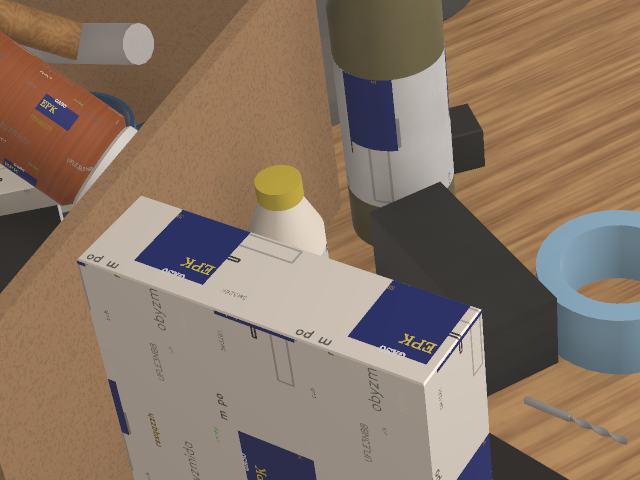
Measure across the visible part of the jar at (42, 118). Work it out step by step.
Actual span: about 6.5 cm
Edges: (9, 168), (70, 79)
Span in the image = sqrt((70 - 9)^2 + (168 - 79)^2) = 108 px
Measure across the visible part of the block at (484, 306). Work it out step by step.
Actual span: about 15.5 cm
Edges: (391, 203), (541, 369)
Span in the image = sqrt((541 - 391)^2 + (369 - 203)^2) = 224 px
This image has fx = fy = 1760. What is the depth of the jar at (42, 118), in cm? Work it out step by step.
Depth = focal length * actual span / span in the image = 1760 * 6.5 / 108 = 105.9 cm
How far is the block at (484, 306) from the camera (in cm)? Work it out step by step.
Depth = focal length * actual span / span in the image = 1760 * 15.5 / 224 = 121.8 cm
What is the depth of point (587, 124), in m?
1.33
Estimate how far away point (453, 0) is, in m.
1.45
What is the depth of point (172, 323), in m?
0.84
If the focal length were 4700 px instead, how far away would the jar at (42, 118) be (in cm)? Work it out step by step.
Depth = focal length * actual span / span in the image = 4700 * 6.5 / 108 = 282.9 cm
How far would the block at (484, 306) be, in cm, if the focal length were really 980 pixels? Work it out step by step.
Depth = focal length * actual span / span in the image = 980 * 15.5 / 224 = 67.8 cm
